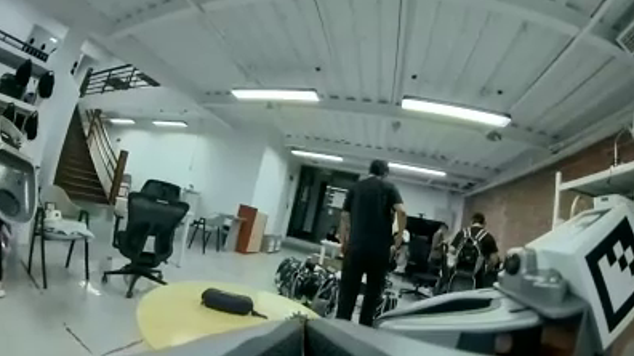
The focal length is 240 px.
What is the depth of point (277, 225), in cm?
550.7
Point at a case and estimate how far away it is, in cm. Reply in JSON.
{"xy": [228, 303], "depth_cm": 67.6}
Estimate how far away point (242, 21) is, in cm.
216.5
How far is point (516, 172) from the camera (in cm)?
330.1
